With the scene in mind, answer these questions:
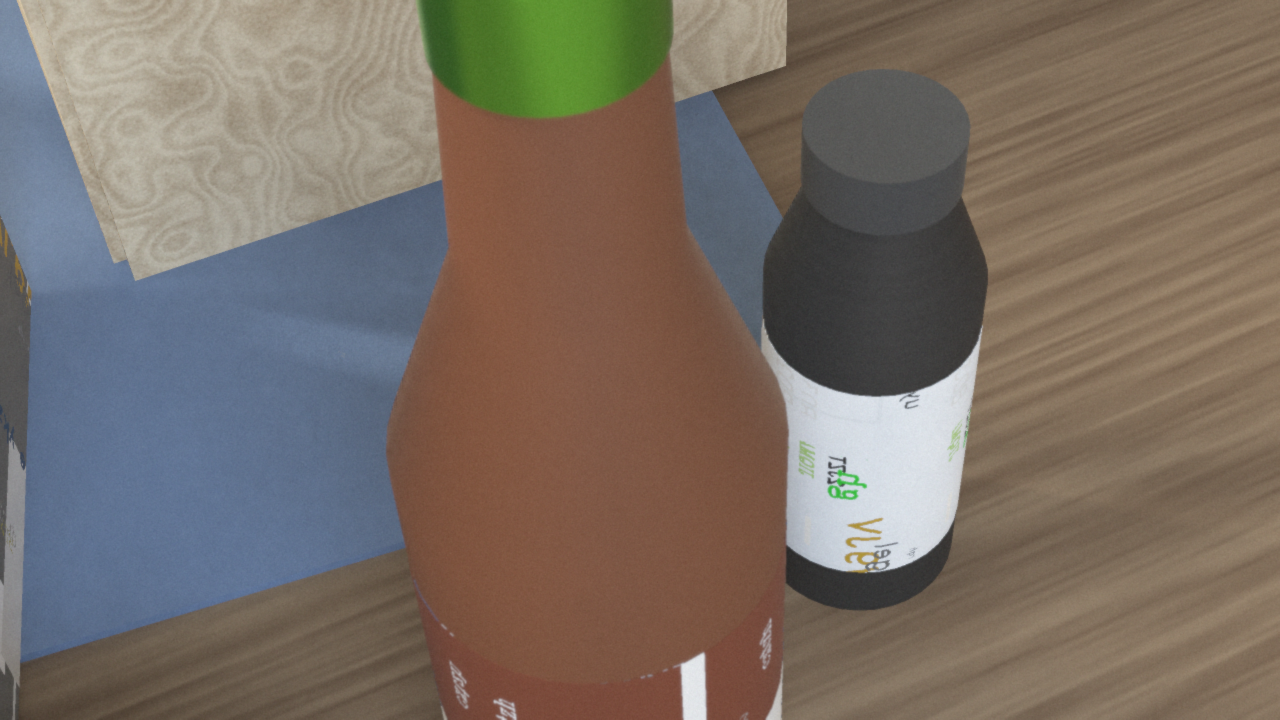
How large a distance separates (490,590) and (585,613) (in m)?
0.01

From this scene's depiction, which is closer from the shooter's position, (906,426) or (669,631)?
(669,631)

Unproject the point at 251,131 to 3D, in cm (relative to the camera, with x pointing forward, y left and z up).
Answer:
(48.4, 9.6, 5.6)

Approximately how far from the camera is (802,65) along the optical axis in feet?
1.80

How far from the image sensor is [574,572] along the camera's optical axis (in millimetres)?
271

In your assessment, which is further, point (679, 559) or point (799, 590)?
point (799, 590)

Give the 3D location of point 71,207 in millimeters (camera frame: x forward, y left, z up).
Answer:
(521, 151, 40)

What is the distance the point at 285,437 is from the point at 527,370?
0.734 ft

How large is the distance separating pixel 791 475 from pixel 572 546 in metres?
0.14

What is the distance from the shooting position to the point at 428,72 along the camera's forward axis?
1.623 feet

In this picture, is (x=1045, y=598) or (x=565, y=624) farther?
(x=1045, y=598)

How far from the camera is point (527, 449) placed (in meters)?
0.26

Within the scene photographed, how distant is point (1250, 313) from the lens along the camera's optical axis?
484mm

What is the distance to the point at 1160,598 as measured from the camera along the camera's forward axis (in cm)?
43.2

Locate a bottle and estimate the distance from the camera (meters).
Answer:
(875,337), 0.365 meters

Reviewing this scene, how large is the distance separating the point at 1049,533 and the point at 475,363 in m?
0.22

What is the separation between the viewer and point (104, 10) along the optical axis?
443mm

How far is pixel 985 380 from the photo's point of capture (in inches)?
18.65
